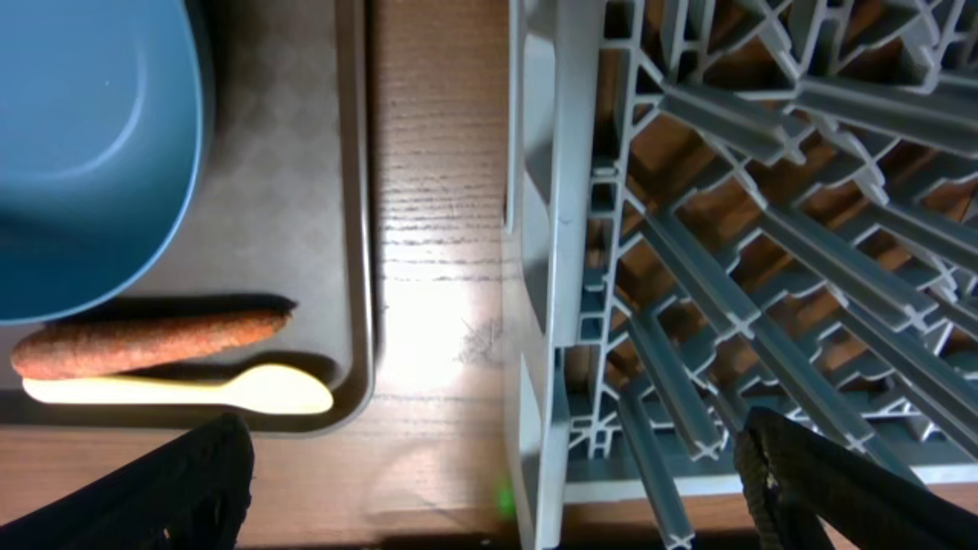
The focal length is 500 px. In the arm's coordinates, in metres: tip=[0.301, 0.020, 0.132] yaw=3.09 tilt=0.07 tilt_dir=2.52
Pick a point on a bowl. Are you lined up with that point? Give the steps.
Bowl: pixel (107, 89)
Where the gripper would land: (468, 204)
Gap right in the image ≈ -0.141 m
Gap up in the image ≈ 0.052 m
Image right, in the arm's axes = (cos(yaw), sin(yaw)) = (cos(3.09), sin(3.09)) = (-0.999, 0.052)
Image up, in the arm's axes = (-sin(yaw), cos(yaw)) = (-0.052, -0.999)
Move = gap right × image right + gap up × image up = -0.141 × (-0.999, 0.052) + 0.052 × (-0.052, -0.999) = (0.138, -0.059) m
Goal = tip + move = (0.301, 0.020) + (0.138, -0.059) = (0.439, -0.039) m
Distance to move = √(0.138² + (-0.059)²) = 0.150 m
Lined up (within 0.02 m)? 0.150 ≥ 0.02, so no
